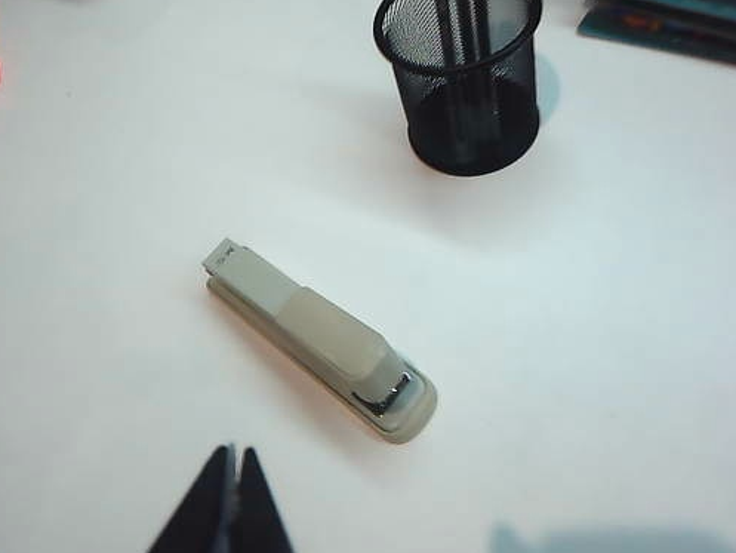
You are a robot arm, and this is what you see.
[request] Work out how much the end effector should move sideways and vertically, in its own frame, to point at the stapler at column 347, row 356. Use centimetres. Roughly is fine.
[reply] right: 3cm and down: 15cm
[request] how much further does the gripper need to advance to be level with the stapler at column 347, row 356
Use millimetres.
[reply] 171mm
